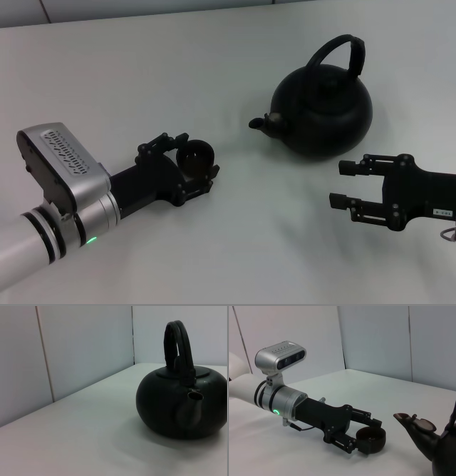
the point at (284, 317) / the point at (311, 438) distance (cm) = 54.5
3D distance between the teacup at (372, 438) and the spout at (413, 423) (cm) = 13.3
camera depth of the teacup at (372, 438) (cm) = 36.9
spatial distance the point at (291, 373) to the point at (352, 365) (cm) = 27.0
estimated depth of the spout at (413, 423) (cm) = 24.8
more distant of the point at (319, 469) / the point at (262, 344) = point at (262, 344)
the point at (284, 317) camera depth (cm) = 80.3
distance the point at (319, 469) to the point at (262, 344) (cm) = 59.1
